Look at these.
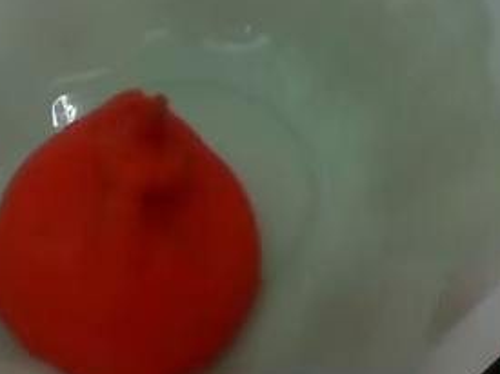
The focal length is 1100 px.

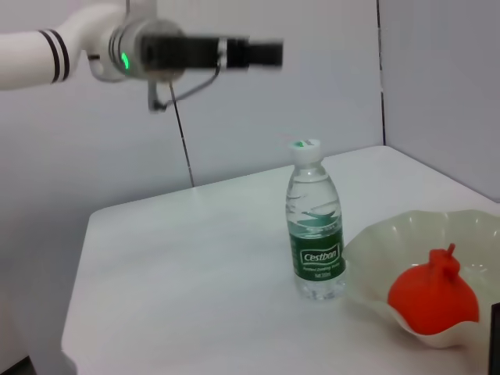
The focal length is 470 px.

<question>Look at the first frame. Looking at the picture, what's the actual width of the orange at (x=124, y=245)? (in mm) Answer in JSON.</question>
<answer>{"answer_mm": 81}</answer>
